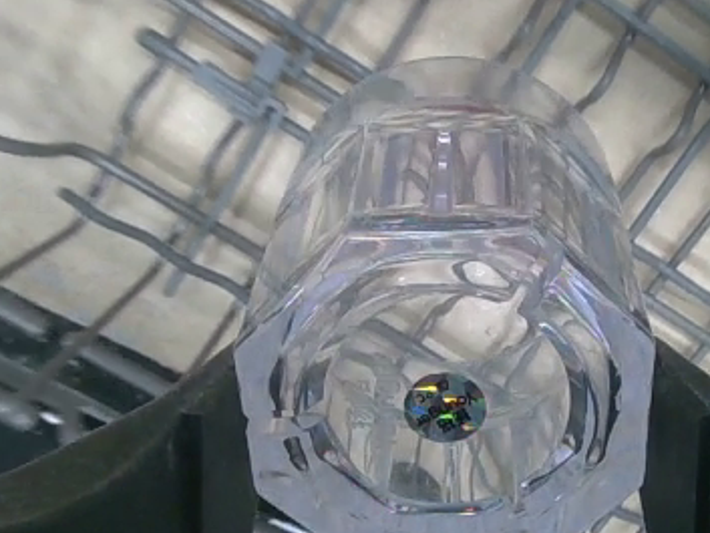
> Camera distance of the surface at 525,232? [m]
0.112 metres.
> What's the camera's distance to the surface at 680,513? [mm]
103 millimetres.
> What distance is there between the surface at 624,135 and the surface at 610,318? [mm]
149 millimetres.
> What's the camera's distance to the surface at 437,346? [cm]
12.1 centimetres.
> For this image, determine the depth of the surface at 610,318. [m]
0.114 metres.
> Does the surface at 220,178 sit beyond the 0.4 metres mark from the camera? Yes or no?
No.
